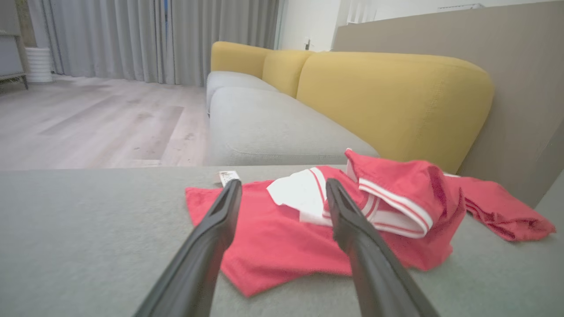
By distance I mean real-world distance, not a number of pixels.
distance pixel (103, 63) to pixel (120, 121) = 2.13m.
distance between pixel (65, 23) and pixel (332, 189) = 4.12m.
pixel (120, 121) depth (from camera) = 1.55m.
